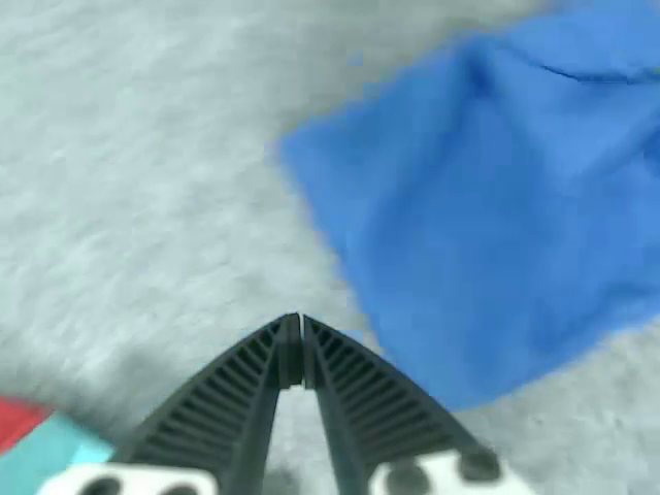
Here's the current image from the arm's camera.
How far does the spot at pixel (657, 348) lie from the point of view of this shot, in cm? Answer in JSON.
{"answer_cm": 22.8}
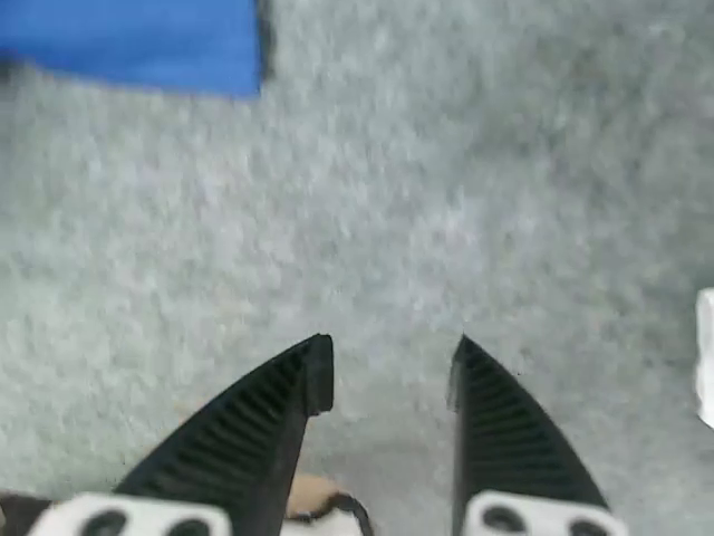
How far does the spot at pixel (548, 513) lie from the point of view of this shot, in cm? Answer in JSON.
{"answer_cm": 7.4}
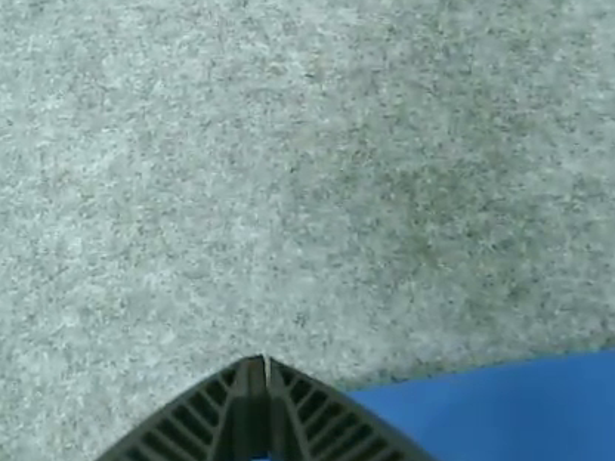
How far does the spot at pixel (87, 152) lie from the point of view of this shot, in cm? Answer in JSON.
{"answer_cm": 24.0}
